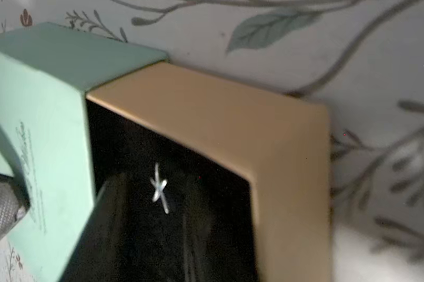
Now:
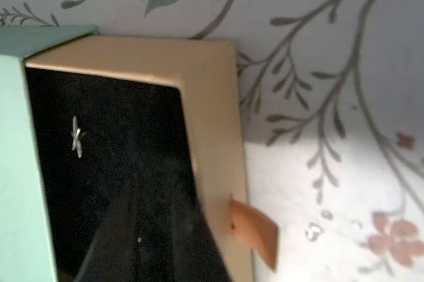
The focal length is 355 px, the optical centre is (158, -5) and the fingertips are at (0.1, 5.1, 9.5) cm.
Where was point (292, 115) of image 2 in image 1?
[415, 228]
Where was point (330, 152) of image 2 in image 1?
out of view
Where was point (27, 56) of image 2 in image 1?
[89, 89]
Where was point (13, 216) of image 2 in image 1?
[67, 239]
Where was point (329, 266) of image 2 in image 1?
out of view
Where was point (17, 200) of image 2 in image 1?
[71, 227]
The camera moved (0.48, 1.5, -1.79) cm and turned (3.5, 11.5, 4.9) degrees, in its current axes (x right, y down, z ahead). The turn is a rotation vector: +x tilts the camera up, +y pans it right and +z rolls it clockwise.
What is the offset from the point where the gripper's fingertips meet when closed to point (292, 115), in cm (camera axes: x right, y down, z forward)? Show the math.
Same point in image 1: (415, 228)
Lens distortion: small
Corrected for the turn = (415, 228) rotated by (-3.5, -11.5, -4.9) degrees = (344, 212)
Shift in y = 212 - 115 = 97 px
Pixels from centre = 212 - (-5) = 217 px
Depth = (focal length * move down - pixels from centre * move ahead) / shift = (355 * 1.5 - 217 * (-1.79)) / 97 = (532.5 - (-388.43)) / 97 = 920.93 / 97 = 9.5 cm
Right of the camera: about 3.6 cm
Down from the camera: about 3.0 cm
Offset = (right, down, depth) - fingertips = (3.6, 3.0, 9.5) - (0.1, 5.1, 9.5) = (3.5, -2.1, 0.0) cm
Between the fingers? no
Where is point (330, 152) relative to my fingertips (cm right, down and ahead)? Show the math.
Same point in image 1: out of view, so can't triangulate
Depth: about 9.4 cm
Right of the camera: about 4.6 cm
Down from the camera: about 3.9 cm
Offset = (right, down, depth) - fingertips = (4.6, 3.9, 9.4) - (0.1, 5.1, 9.5) = (4.5, -1.2, -0.1) cm
Between the fingers? maybe
